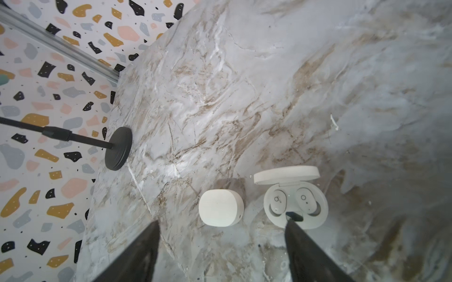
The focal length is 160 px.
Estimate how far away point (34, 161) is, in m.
0.444
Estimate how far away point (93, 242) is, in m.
0.395
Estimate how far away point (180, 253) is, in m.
0.239
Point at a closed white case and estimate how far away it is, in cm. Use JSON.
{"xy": [220, 207], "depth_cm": 19.4}
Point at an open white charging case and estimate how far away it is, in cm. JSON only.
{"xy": [317, 220], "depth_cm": 14.4}
